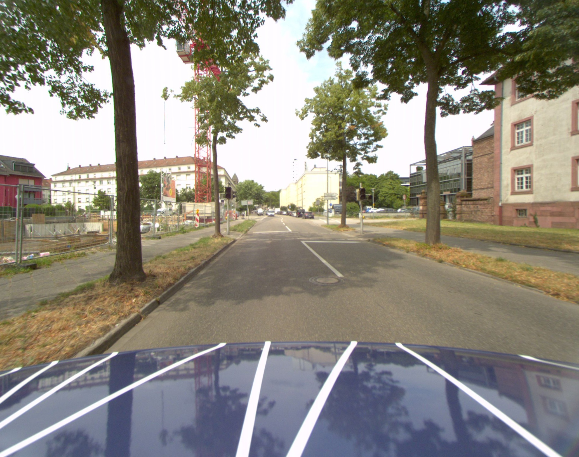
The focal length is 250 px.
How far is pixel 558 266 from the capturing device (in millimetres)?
7158

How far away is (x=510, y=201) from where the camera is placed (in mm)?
20520

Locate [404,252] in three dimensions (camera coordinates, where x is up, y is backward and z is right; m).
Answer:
(-0.88, -10.09, 4.27)

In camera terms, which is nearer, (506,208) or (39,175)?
(506,208)

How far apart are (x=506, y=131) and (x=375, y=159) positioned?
31.3 ft

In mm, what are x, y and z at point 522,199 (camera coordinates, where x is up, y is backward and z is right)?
(2140, -19659, 16459)

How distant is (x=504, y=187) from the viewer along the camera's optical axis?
20972mm

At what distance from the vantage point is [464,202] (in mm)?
24838

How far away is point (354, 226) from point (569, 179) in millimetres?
12880

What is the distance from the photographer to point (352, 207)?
4778 cm

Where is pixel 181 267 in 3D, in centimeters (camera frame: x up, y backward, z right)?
(-107, -686, -301)

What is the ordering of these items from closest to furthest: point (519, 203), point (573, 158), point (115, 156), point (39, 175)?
1. point (115, 156)
2. point (573, 158)
3. point (519, 203)
4. point (39, 175)

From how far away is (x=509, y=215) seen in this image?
67.6ft

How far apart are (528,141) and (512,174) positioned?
94.3 inches

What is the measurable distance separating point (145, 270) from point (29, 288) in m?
2.18

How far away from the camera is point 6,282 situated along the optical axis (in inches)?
199

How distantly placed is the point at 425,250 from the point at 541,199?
15223mm

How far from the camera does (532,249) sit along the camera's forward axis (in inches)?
383

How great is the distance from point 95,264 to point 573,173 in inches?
971

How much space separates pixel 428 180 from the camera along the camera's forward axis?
9.49 meters

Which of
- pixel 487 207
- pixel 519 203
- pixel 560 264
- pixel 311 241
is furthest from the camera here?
pixel 487 207

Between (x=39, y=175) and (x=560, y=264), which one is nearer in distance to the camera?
(x=560, y=264)

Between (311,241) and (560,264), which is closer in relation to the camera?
(560,264)
